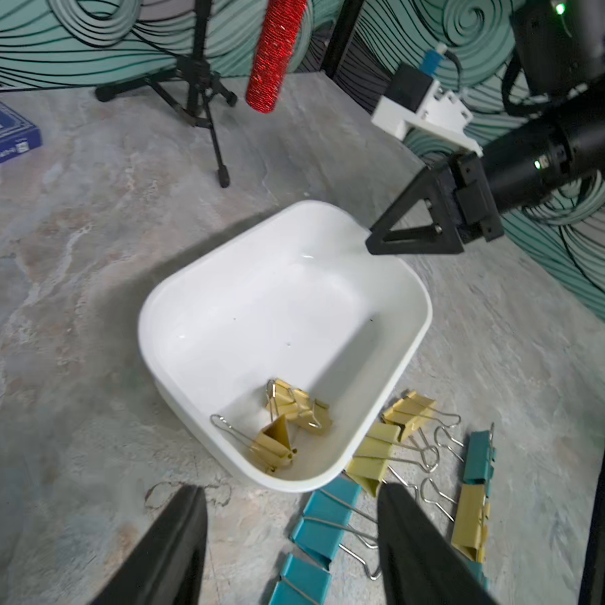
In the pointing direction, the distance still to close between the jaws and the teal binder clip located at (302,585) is 5 centimeters.
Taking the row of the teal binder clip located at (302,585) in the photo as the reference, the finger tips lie above it.
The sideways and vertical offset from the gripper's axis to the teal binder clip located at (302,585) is 1 centimeter to the right and 15 centimeters down.
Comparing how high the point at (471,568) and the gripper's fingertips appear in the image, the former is lower.
